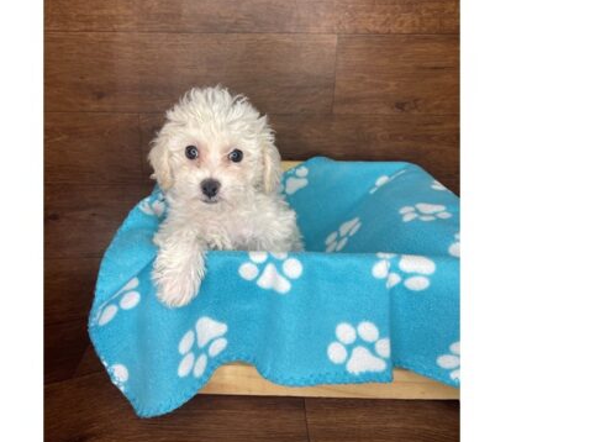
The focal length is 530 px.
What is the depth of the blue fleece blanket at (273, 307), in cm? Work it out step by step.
Endpoints: (93, 300), (459, 267)
Actual span ≈ 28.5 cm
Span in pixels = √((459 − 93)² + (300 − 267)²) = 367 px
Depth = focal length × actual span ÷ span in pixels = 530 × 28.5 ÷ 367 = 41.2 cm
